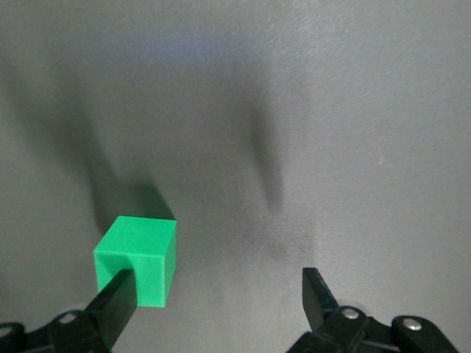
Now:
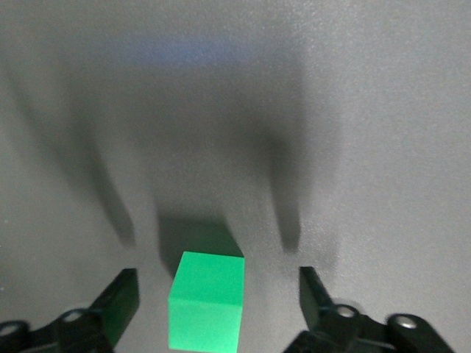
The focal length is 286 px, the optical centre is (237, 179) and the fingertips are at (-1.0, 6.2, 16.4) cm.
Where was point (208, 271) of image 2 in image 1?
[139, 230]
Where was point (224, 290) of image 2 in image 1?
[149, 244]
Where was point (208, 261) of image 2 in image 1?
[141, 223]
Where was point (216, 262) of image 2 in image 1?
[148, 224]
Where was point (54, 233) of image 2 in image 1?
out of view
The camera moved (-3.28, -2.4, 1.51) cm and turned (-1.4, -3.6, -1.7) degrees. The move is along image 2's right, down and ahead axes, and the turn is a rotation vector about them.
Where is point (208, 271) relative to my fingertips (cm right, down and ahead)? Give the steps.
In image 1: (139, 230)
Lens distortion: small
Corrected for the turn = (139, 230) rotated by (1.4, 3.6, 1.7) degrees = (158, 219)
Disparity in y = 219 - 271 = -52 px
Pixels from centre = 219 - 179 = 40 px
Depth = (focal length * move down - pixels from centre * move ahead) / disparity = (286 * (-2.4) - 40 * 1.51) / (-52) = (-686.4 - 60.4) / (-52) = -746.8 / (-52) = 14.4 cm
Right of the camera = (x - centre x) * depth / focal length = (208 - 237) * 14.4 / 286 = -1.5 cm
Down from the camera = (y - centre y) * depth / focal length = (271 - 179) * 14.4 / 286 = 4.6 cm
From the fingertips = (right, down, depth) - fingertips = (-1.5, 4.6, 14.4) - (-1.0, 6.2, 16.4) = (-0.5, -1.6, -2.0) cm
Would the fingertips close on that exact spot? no
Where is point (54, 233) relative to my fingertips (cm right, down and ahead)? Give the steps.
In image 1: out of view, so can't triangulate
Depth by eye ≈ 15.7 cm
Right of the camera ≈ -10.2 cm
Down from the camera ≈ 3.0 cm
From the fingertips = (right, down, depth) - fingertips = (-10.2, 3.0, 15.7) - (-1.0, 6.2, 16.4) = (-9.2, -3.2, -0.7) cm
Would the fingertips close on that exact spot? no
